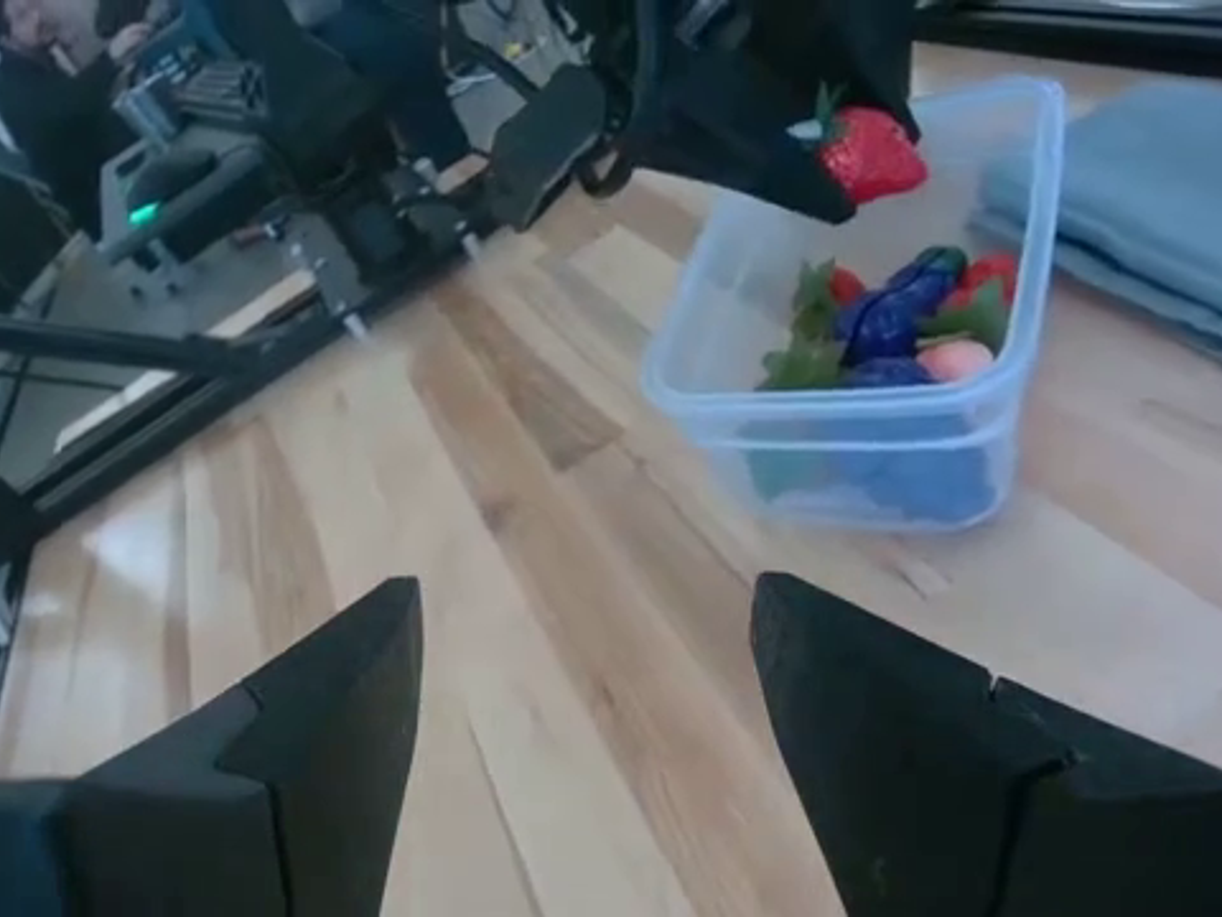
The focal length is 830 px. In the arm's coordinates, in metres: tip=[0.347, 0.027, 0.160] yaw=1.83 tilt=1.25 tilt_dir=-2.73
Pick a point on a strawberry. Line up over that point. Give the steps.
Strawberry: at (869, 154)
Where the gripper would land: below the picture
Offset right in the picture ≈ 0.087 m
Offset up in the picture ≈ 0.193 m
Picture right, in the arm's axes = (cos(yaw), sin(yaw)) = (cos(1.83), sin(1.83)) = (-0.256, 0.967)
Picture up, in the arm's axes = (-sin(yaw), cos(yaw)) = (-0.967, -0.256)
Move = offset right × picture right + offset up × picture up = 0.087 × (-0.256, 0.967) + 0.193 × (-0.967, -0.256) = (-0.209, 0.035) m
Goal = tip + move = (0.347, 0.027) + (-0.209, 0.035) = (0.138, 0.062) m
Length of the move = √((-0.209)² + 0.035²) = 0.212 m
Lined up before the move (within 0.02 m)? 0.212 ≥ 0.02, so no
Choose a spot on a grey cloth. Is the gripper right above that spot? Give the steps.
Grey cloth: at (1190, 207)
Where the gripper would land: below the picture
Offset right in the picture ≈ 0.207 m
Offset up in the picture ≈ 0.235 m
Picture right, in the arm's axes = (cos(yaw), sin(yaw)) = (cos(1.83), sin(1.83)) = (-0.256, 0.967)
Picture up, in the arm's axes = (-sin(yaw), cos(yaw)) = (-0.967, -0.256)
Move = offset right × picture right + offset up × picture up = 0.207 × (-0.256, 0.967) + 0.235 × (-0.967, -0.256) = (-0.280, 0.140) m
Goal = tip + move = (0.347, 0.027) + (-0.280, 0.140) = (0.067, 0.167) m
Length of the move = √((-0.280)² + 0.140²) = 0.313 m
Lined up (within 0.02 m)? 0.313 ≥ 0.02, so no
